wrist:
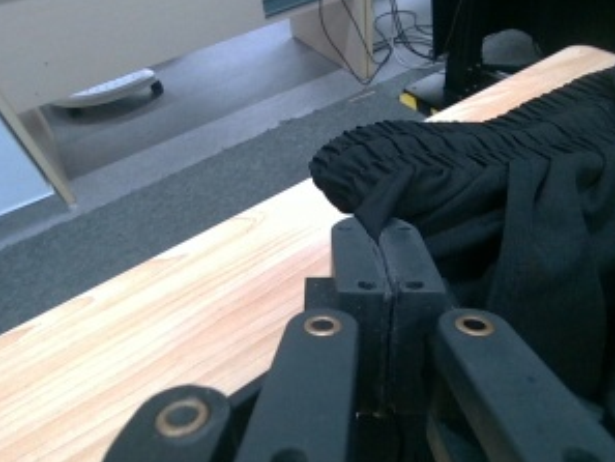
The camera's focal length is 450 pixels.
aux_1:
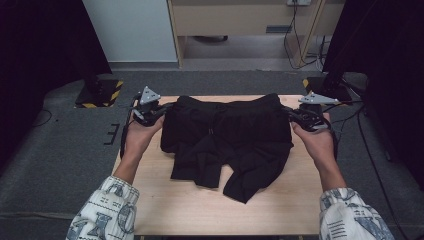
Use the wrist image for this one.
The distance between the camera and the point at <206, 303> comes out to 0.37 metres.
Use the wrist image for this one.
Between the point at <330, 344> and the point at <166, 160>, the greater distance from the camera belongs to the point at <166, 160>.
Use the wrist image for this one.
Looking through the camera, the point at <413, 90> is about 1.52 metres away.
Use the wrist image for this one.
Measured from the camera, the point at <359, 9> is 1.48 metres away.
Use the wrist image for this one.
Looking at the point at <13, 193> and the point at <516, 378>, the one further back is the point at <13, 193>.
